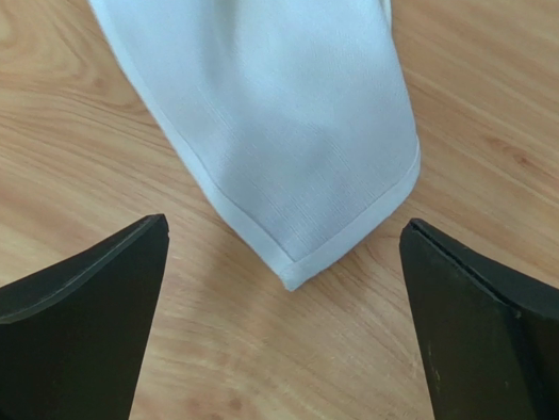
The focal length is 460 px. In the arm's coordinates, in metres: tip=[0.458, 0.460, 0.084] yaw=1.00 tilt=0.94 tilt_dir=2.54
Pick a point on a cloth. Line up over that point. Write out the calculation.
Cloth: at (240, 5)
Going straight down, the gripper lands at: (278, 221)
Offset right in the image ≈ -0.016 m
Offset up in the image ≈ 0.094 m
Image right, in the arm's axes = (cos(yaw), sin(yaw)) = (cos(1.00), sin(1.00)) = (0.540, 0.841)
Image up, in the arm's axes = (-sin(yaw), cos(yaw)) = (-0.841, 0.540)
Move = offset right * image right + offset up * image up = -0.016 * (0.540, 0.841) + 0.094 * (-0.841, 0.540) = (-0.088, 0.037) m
Goal = tip + move = (0.458, 0.460) + (-0.088, 0.037) = (0.370, 0.497) m
Distance to move = sqrt((-0.088)^2 + 0.037^2) = 0.095 m
Lined up before moving (within 0.02 m)? 0.095 >= 0.02, so no
